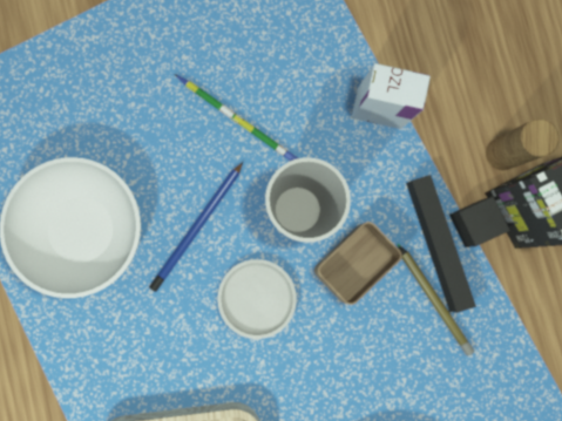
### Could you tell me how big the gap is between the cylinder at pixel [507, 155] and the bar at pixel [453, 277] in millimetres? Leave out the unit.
62

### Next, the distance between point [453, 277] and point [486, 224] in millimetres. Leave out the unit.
55

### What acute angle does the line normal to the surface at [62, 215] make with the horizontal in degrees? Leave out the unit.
90

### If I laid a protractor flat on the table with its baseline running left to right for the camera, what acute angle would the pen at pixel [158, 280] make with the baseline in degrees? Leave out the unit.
55

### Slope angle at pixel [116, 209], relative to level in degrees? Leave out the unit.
37

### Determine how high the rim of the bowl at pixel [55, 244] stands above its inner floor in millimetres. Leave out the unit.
42

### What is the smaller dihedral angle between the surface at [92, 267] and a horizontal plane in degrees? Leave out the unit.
36

